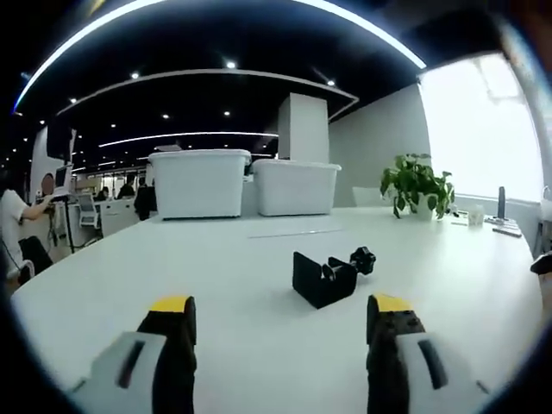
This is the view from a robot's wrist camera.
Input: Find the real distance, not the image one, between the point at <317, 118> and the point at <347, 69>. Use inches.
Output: 43.4
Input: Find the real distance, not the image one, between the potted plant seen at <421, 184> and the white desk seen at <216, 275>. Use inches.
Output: 33.8
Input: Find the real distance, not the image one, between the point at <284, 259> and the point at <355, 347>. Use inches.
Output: 8.3
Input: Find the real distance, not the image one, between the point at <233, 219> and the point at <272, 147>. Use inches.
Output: 209.2
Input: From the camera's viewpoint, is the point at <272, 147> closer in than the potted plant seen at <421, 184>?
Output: No
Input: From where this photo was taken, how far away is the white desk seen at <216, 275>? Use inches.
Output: 9.2
